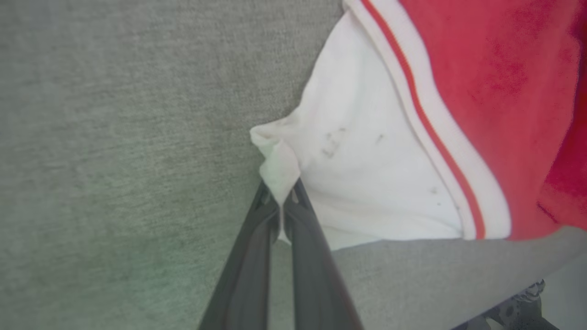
1. Pixel (248, 20) is how far from the camera, in cm? Number only.
8.5
2. Give me the range from the camera to pixel (89, 119). (in cm) Number only.
7.8
3. Roughly how far is pixel (271, 151) from pixel (280, 109) in the actual scene, in cm? Number only.
1.8
4. Is pixel (197, 248) in excess of 20 centimetres from the lens? Write 1 for yes and 0 for no.
0
5. how far is it pixel (197, 248) to pixel (80, 136)
(in cm) Number only.
6.1
6. Can you tell how far pixel (271, 151) is from the camera, in cm? Number only.
8.9
7. Looking at this photo, what's the depth of pixel (280, 109), in cm? Number only.
9.1
